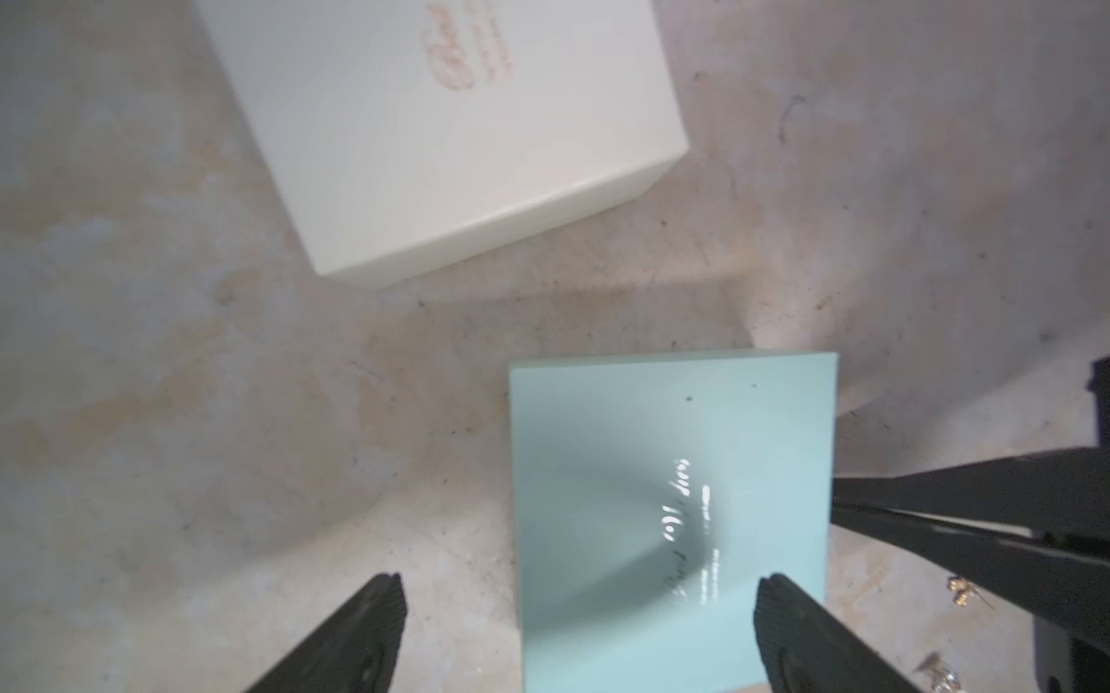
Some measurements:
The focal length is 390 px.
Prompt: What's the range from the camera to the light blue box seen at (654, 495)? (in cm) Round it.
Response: 10

